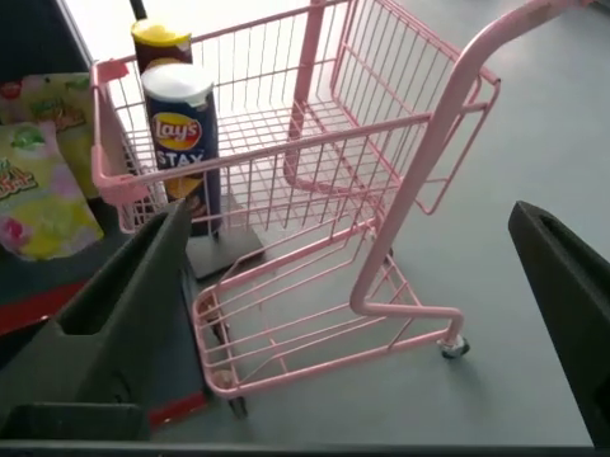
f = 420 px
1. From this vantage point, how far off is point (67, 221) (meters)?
0.624m
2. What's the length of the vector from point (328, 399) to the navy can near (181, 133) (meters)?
0.809m
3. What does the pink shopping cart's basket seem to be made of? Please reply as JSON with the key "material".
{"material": "metal wire"}
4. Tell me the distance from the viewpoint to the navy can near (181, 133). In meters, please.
0.429m
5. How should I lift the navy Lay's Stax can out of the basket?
Grip it gently around its sides and lift it straight up so it clears the basket's rim.
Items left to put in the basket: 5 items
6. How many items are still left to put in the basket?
5 items
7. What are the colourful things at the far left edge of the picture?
Shiny, colourful packets
